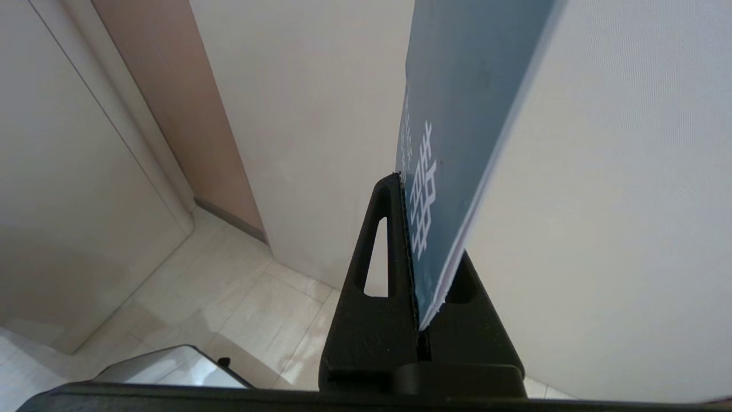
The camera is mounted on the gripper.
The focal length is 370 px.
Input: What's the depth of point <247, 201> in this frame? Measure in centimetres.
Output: 97.0 centimetres
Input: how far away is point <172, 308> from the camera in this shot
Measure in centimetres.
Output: 99.0 centimetres
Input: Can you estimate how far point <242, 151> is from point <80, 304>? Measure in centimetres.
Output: 58.0 centimetres
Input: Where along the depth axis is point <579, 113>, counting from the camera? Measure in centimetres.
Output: 33.5 centimetres
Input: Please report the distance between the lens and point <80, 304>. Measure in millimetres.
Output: 863 millimetres
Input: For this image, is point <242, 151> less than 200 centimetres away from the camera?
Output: Yes
